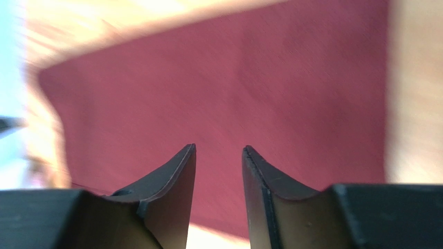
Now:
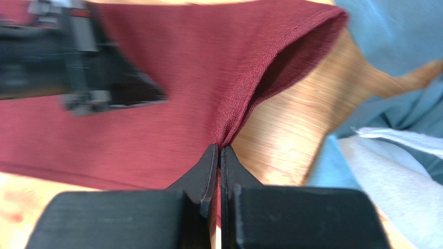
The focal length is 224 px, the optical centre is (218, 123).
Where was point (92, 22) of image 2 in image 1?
moved
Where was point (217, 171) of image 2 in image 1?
on the gripper
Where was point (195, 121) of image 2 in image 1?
hidden
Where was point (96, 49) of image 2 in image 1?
moved
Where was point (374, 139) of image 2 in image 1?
out of view
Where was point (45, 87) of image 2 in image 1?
moved
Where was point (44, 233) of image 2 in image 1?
on the gripper
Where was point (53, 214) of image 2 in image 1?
on the gripper
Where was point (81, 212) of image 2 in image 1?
on the gripper
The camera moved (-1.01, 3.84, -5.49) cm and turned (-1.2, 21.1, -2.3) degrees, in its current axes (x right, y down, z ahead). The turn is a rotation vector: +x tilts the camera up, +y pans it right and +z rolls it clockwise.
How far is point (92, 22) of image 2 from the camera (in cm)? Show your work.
Same point in image 1: it moved, so can't triangulate
Depth by eye ≈ 20.1 cm
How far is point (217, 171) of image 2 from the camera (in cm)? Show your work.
Same point in image 1: it moves with the camera, so can't triangulate
Depth by eye ≈ 10.3 cm
